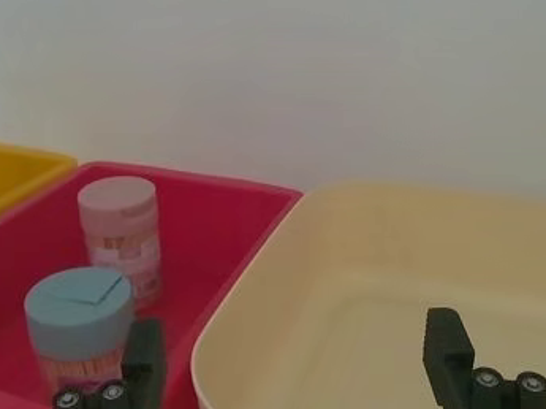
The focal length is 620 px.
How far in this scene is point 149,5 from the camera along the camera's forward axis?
0.52 meters

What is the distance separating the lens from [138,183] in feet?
1.34

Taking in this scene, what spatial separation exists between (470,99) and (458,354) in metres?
0.34

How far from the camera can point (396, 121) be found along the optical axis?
0.49 m

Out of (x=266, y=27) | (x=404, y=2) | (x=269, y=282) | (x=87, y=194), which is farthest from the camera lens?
(x=266, y=27)

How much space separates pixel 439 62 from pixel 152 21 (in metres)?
0.24

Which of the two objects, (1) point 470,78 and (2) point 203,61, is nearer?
(1) point 470,78

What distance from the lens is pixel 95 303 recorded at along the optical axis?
0.29 m

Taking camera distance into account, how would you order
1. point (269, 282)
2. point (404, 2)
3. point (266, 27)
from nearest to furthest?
point (269, 282), point (404, 2), point (266, 27)

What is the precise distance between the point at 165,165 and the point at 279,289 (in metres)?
0.25

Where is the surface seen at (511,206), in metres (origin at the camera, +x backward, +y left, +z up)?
(-0.413, -0.159, -0.002)

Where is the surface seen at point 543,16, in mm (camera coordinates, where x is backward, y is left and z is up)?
(-410, -180, 125)

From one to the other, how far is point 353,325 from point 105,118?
1.036ft

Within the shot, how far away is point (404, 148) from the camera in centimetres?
49.3

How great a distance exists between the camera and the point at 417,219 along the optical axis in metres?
0.43

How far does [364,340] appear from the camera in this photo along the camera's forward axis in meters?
0.40

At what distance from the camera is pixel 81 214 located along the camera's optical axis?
38.9cm

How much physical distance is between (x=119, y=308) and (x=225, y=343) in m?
0.05

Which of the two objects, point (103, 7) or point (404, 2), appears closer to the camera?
point (404, 2)

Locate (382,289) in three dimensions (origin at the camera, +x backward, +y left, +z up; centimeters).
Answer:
(-44.5, -7.8, -6.0)

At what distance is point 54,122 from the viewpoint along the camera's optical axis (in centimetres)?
60.5

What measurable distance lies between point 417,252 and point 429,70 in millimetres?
135

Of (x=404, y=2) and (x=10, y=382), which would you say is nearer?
(x=10, y=382)
